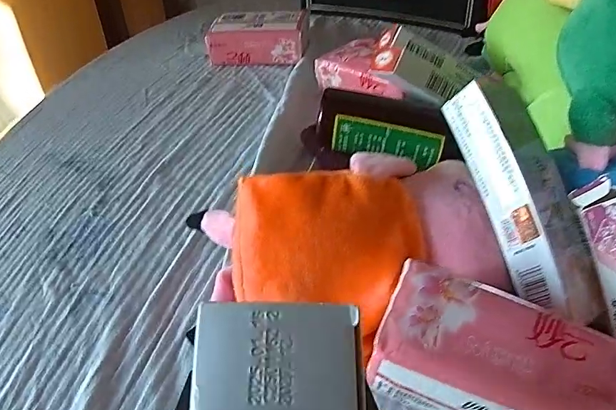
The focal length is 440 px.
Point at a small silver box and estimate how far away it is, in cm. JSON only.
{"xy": [275, 388], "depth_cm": 8.9}
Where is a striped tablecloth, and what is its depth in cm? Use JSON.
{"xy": [46, 277], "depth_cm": 31.5}
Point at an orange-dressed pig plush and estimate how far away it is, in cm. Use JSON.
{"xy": [332, 234], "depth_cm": 21.5}
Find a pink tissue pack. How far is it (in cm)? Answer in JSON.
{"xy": [496, 356], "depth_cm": 15.6}
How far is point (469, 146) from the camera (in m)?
0.218
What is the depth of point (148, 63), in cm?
54.2
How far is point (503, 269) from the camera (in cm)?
20.9
